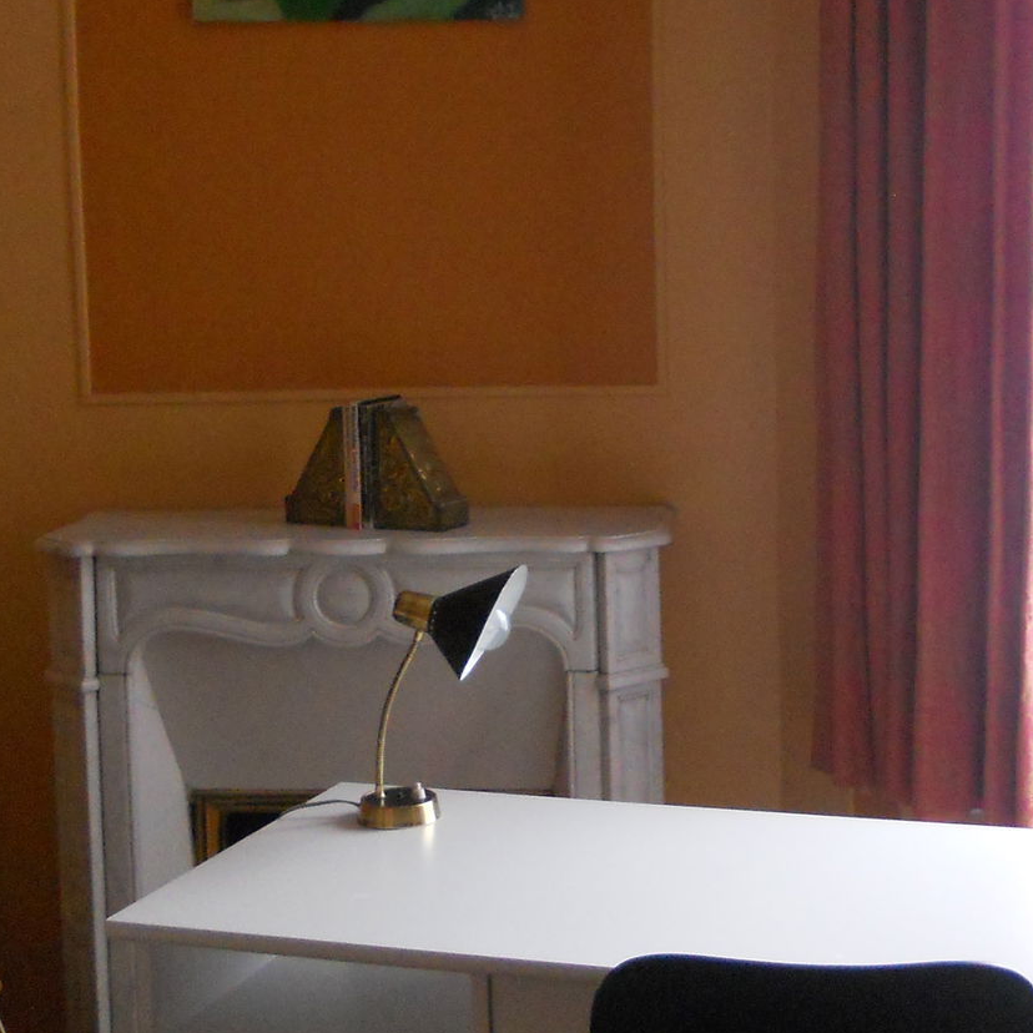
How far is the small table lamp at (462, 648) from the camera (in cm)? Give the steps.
Endpoints: (463, 586), (381, 827)
Real span ≈ 28.9 cm
Span in the image = √((463 − 381)² + (827 − 586)²) = 255 px
Focal length ≈ 2070 px
Distance = focal length × real span ÷ span in the image = 2070 × 28.9 ÷ 255 = 234.6 cm
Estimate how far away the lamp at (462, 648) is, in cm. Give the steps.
Endpoints: (462, 586), (385, 827)
Real span ≈ 28.8 cm
Span in the image = √((462 − 385)² + (827 − 586)²) = 253 px
Distance = focal length × real span ÷ span in the image = 2070 × 28.8 ÷ 253 = 235.6 cm
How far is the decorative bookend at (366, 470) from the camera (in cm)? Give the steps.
Endpoints: (284, 502), (467, 503)
Real span ≈ 26.8 cm
Span in the image = √((467 − 284)² + (503 − 502)²) = 183 px
Distance = focal length × real span ÷ span in the image = 2070 × 26.8 ÷ 183 = 303.1 cm
